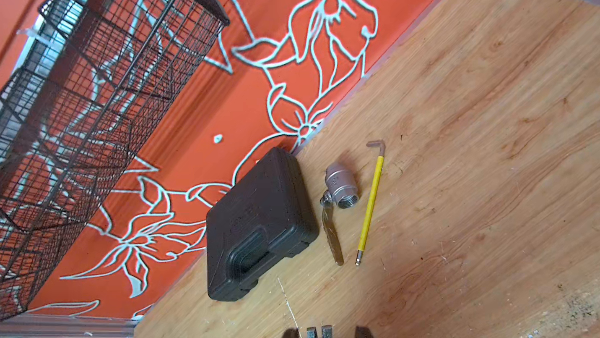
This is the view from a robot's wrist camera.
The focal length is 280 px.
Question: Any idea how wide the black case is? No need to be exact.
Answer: around 24cm

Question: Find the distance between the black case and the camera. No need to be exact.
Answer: around 49cm

